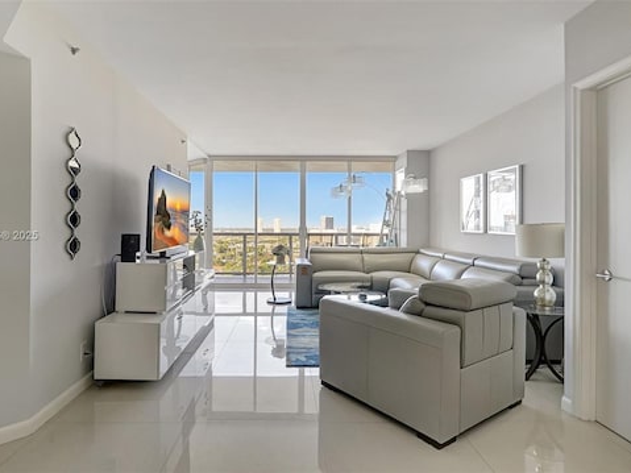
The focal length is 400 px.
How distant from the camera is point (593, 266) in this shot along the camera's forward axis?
247 centimetres

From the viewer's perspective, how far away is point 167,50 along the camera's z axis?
2785 mm

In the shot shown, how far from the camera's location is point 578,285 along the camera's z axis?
250cm

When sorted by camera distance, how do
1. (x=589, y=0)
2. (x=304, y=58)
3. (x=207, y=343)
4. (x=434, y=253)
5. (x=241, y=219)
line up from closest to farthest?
(x=589, y=0) < (x=304, y=58) < (x=207, y=343) < (x=434, y=253) < (x=241, y=219)

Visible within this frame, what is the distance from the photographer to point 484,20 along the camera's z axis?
2.47 metres

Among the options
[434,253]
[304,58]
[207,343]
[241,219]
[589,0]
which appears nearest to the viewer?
[589,0]

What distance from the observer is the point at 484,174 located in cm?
502

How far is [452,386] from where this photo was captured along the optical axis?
2.12 m

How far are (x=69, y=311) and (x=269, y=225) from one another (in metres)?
5.12

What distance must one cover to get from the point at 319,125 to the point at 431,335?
3.59 m

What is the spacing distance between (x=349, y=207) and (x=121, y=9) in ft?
18.9

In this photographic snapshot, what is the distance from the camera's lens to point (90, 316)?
2.75 m

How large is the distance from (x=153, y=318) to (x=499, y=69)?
131 inches

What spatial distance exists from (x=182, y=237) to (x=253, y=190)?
356 cm

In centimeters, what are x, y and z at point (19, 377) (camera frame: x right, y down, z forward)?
(-165, 78, 209)

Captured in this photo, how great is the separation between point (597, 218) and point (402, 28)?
5.43 ft

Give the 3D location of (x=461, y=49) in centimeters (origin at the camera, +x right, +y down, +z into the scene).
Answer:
(103, -133, 288)

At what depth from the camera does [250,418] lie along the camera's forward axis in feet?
7.92

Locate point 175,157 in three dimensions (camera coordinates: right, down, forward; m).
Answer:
(-1.81, -1.02, 5.00)

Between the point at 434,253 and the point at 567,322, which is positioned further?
the point at 434,253

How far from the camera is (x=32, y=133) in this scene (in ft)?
6.97

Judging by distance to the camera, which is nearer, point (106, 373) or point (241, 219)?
point (106, 373)

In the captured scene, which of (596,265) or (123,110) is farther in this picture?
(123,110)
